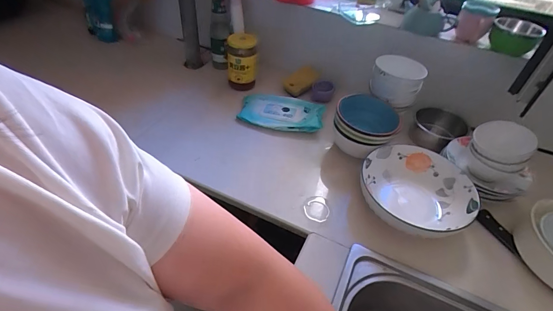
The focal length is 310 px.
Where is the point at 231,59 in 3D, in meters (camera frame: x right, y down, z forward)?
(-0.130, -0.275, 0.898)

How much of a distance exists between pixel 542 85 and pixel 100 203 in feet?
2.134

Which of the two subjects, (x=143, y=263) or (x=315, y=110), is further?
(x=315, y=110)

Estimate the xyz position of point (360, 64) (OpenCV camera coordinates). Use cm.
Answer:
(26.7, -28.9, 99.8)

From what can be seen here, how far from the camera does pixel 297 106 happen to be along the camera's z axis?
0.896m

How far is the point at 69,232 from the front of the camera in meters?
0.163

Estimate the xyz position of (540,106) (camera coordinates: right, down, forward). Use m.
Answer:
(0.599, -0.112, 0.709)

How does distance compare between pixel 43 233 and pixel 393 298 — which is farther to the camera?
pixel 393 298

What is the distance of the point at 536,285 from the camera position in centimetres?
58.1

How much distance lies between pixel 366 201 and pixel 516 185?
0.320 meters

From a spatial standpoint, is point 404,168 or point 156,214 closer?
point 156,214

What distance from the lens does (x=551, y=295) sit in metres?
0.568

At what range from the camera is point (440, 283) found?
1.819 ft

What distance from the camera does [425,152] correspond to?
72.0 centimetres

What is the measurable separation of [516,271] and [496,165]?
0.207 metres

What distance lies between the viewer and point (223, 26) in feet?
2.946

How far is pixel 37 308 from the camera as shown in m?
0.149

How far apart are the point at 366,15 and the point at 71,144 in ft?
2.843

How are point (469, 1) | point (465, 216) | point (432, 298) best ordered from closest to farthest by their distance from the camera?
point (432, 298) → point (465, 216) → point (469, 1)

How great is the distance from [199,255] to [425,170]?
0.638m

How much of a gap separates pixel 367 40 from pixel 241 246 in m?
0.796

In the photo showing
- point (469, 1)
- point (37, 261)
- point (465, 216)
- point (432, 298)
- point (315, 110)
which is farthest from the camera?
point (315, 110)

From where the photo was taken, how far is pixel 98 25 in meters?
1.053
